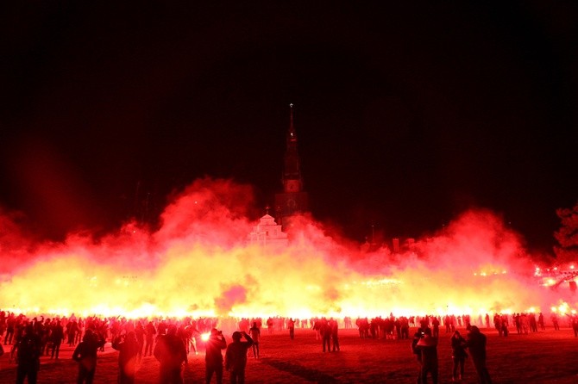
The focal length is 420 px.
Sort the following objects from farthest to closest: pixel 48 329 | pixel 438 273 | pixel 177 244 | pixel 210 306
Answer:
pixel 438 273 → pixel 177 244 → pixel 210 306 → pixel 48 329

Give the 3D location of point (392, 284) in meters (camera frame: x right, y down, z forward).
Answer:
(11.84, 10.56, 48.16)

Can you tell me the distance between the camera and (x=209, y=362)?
9719 millimetres

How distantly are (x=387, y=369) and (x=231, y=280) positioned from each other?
68.5 feet

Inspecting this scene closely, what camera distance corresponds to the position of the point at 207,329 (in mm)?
23922

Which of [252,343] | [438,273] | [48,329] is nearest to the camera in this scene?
[252,343]

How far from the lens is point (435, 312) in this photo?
1581 inches

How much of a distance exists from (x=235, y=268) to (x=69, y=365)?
19906mm

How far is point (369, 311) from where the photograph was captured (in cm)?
4203

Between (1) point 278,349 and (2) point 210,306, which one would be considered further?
(2) point 210,306

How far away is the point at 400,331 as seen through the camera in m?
25.6

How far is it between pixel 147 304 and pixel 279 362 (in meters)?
23.5

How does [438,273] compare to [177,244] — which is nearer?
[177,244]

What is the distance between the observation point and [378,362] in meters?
13.9

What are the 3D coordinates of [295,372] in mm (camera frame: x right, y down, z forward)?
(187, 5221, 12211)

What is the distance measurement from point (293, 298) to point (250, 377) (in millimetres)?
24617

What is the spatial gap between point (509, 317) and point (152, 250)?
123 feet

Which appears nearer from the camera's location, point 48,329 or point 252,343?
point 252,343

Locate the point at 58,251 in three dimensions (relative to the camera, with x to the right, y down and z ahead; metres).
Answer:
(-24.55, 6.38, 44.97)

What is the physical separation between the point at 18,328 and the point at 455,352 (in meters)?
17.2

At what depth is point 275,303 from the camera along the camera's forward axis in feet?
114

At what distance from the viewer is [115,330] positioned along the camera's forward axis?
22.8 m

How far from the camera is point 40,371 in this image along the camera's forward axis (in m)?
12.7
